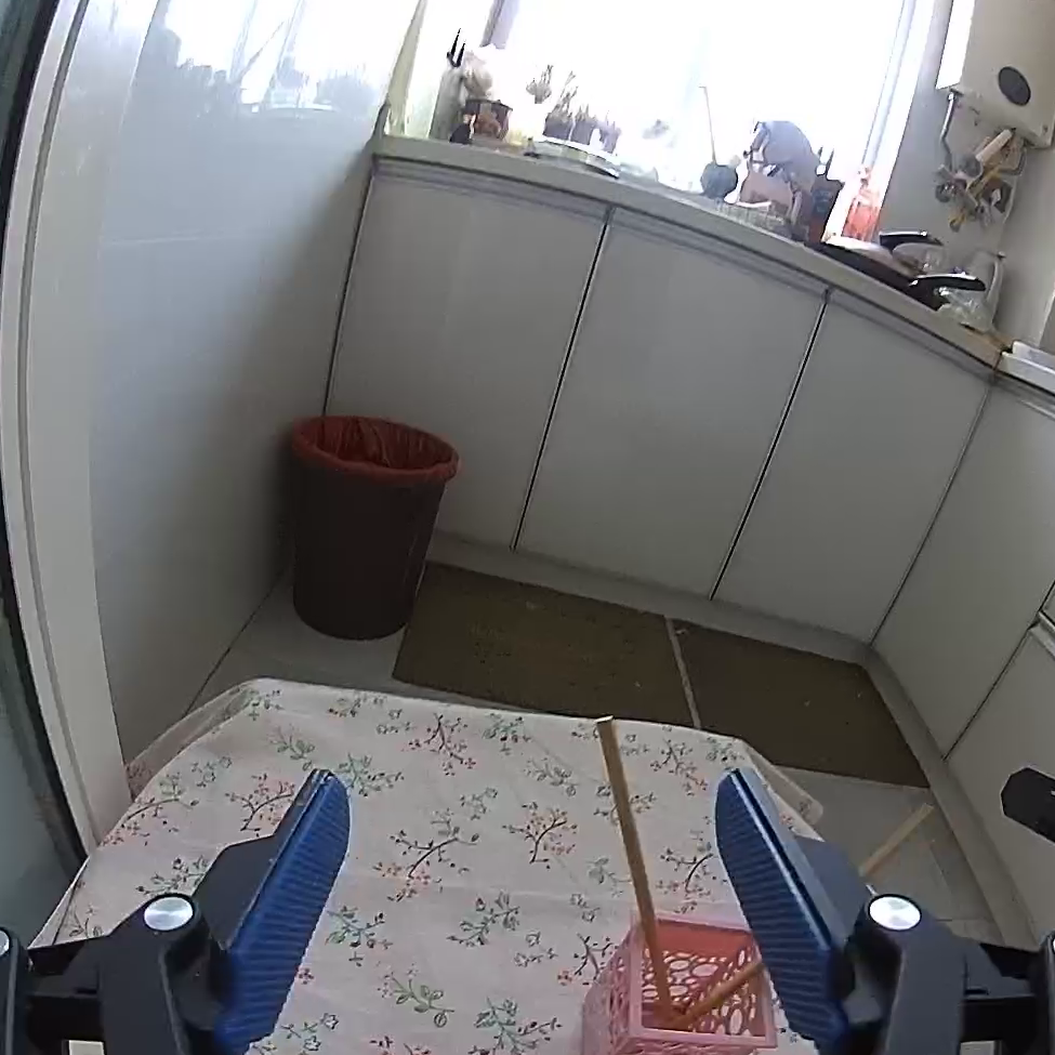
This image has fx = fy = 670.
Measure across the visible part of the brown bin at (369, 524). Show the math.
True span ≈ 37.2 cm
Edges: (326, 635), (381, 417)
Span in the image = √((381 - 326)² + (635 - 417)²) = 225 px
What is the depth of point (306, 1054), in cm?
28.6
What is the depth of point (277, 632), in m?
1.000
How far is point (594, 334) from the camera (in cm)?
103.5
